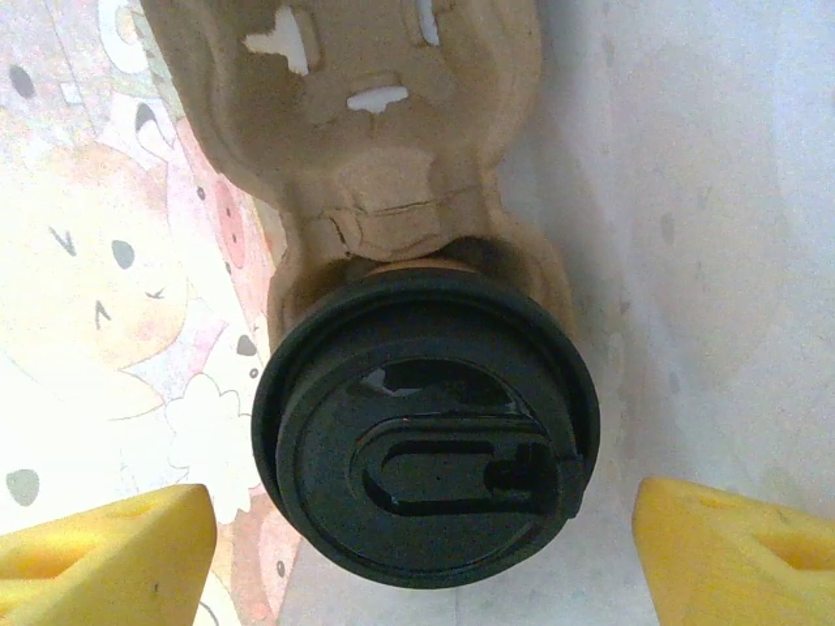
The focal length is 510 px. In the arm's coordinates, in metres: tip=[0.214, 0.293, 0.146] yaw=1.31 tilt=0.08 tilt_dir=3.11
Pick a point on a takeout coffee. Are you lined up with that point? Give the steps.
Takeout coffee: at (424, 437)
Where the gripper would land: (425, 439)
Offset right in the picture ≈ 0.000 m
Offset up in the picture ≈ 0.000 m
Picture right, in the arm's axes = (cos(yaw), sin(yaw)) = (cos(1.31), sin(1.31)) = (0.258, 0.966)
Picture up, in the arm's axes = (-sin(yaw), cos(yaw)) = (-0.966, 0.258)
Move = offset right * picture right + offset up * picture up = 0.000 * (0.258, 0.966) + 0.000 * (-0.966, 0.258) = (0.000, 0.000) m
Goal = tip + move = (0.214, 0.293) + (0.000, 0.000) = (0.214, 0.293) m
Distance to move = sqrt(0.000^2 + 0.000^2) = 0.000 m
Lined up (within 0.02 m)? 0.000 < 0.02, so yes
